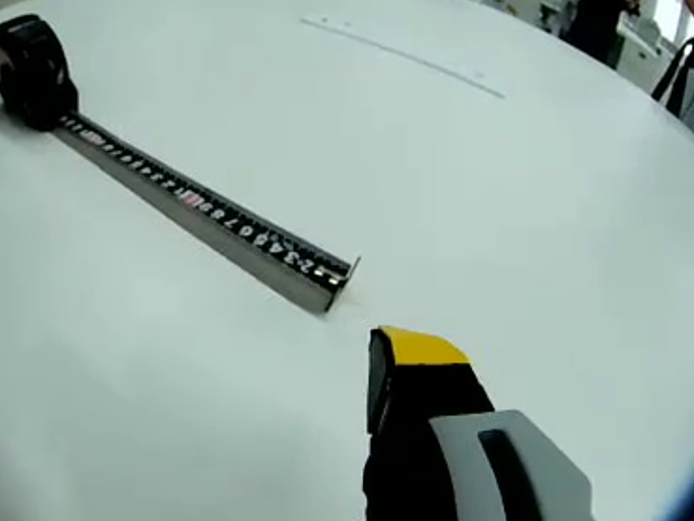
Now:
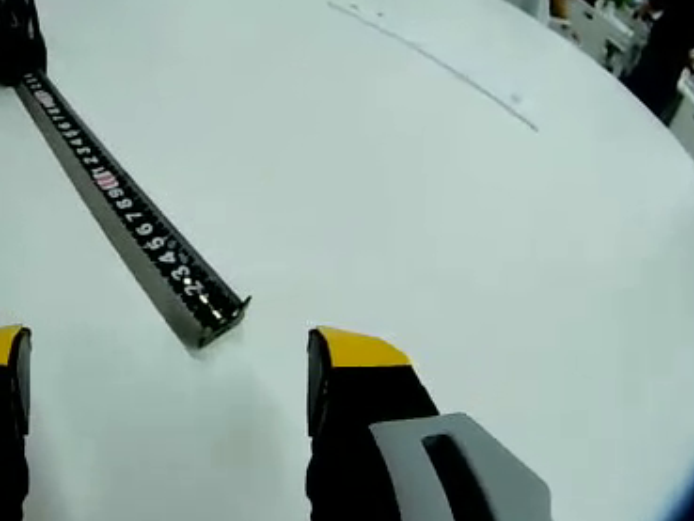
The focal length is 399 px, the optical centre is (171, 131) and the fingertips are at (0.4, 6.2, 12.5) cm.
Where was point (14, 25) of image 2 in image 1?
[48, 70]
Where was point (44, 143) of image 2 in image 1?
[109, 179]
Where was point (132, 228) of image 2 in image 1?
[235, 234]
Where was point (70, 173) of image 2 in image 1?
[152, 202]
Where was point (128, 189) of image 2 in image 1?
[215, 201]
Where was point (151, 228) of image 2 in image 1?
[251, 229]
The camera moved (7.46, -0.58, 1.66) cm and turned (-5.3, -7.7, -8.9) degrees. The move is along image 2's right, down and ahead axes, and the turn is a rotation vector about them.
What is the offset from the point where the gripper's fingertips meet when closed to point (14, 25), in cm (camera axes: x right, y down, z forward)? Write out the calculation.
In image 1: (48, 70)
Lens distortion: too large to triangulate
Depth by eye ~ 29.1 cm
Right of the camera ~ -12.5 cm
Down from the camera ~ -8.4 cm
From the fingertips = (right, down, depth) - fingertips = (-12.5, -8.4, 29.1) - (0.4, 6.2, 12.5) = (-12.9, -14.6, 16.6) cm
Would the fingertips close on that exact spot? no
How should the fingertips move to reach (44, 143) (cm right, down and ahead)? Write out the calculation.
In image 1: (109, 179)
Lens distortion: small
Corrected for the turn = (109, 179) rotated by (5.3, 7.7, 8.9) degrees = (159, 136)
Disparity in x = 159 - 44 = 115 px
Pixels from centre = 159 - 171 = -12 px
Depth = (focal length * move right - pixels from centre * move ahead) / disparity = (399 * 7.46 - (-12) * 1.66) / 115 = (2976.54 - (-19.92)) / 115 = 2996.46 / 115 = 26.1 cm
Right of the camera ~ -8.6 cm
Down from the camera ~ 0.8 cm
From the fingertips = (right, down, depth) - fingertips = (-8.6, 0.8, 26.1) - (0.4, 6.2, 12.5) = (-9.0, -5.4, 13.6) cm
Would the fingertips close on that exact spot? no
